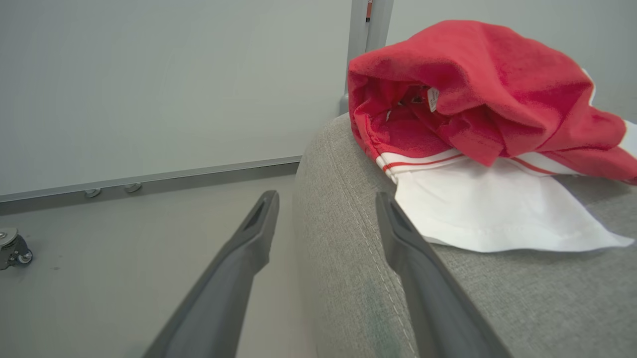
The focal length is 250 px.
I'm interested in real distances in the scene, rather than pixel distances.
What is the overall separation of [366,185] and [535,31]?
0.676m

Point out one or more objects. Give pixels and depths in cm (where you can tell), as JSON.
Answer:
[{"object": "small caster", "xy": [13, 246]}, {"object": "upright post", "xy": [374, 26], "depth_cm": 47.5}, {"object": "grey seat", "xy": [498, 299], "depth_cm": 12.4}]

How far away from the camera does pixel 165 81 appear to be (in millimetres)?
455

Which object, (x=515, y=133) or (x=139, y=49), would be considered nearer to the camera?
(x=515, y=133)

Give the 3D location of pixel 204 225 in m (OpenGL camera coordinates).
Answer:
(-0.267, -0.112, -0.575)

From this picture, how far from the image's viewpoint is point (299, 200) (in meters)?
0.286

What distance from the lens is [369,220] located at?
18.3cm

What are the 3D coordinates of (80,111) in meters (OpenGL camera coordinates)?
(-0.458, 0.131, -0.451)

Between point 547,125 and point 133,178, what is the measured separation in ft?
2.398

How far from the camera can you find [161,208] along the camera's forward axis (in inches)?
24.07

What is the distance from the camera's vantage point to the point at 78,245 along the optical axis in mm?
527

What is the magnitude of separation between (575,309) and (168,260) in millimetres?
604

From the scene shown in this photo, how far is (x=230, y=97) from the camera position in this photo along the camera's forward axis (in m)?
0.504

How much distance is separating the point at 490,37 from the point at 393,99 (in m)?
0.081

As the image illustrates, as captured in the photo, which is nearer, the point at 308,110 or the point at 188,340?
the point at 188,340

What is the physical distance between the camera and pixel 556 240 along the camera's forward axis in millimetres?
125

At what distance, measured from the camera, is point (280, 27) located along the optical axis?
439 millimetres

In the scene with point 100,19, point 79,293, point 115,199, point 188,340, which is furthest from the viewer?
point 115,199
